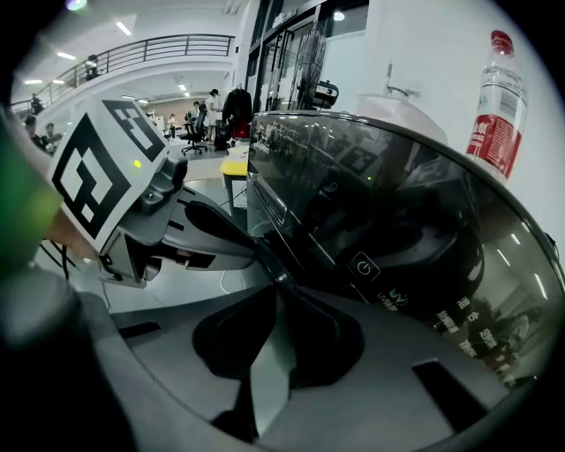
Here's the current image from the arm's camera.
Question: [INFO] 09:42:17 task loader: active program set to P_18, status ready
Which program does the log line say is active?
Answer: The active program is P_18.

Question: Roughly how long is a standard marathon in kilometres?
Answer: About 42 kilometres

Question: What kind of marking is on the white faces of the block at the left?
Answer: Black and white square marker patterns

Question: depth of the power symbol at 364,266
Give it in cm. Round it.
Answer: Approximately 9 cm.

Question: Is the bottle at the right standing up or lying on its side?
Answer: The bottle is standing upright.

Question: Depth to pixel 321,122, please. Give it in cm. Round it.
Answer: I'd estimate 10 cm.

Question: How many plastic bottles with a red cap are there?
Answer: Just one

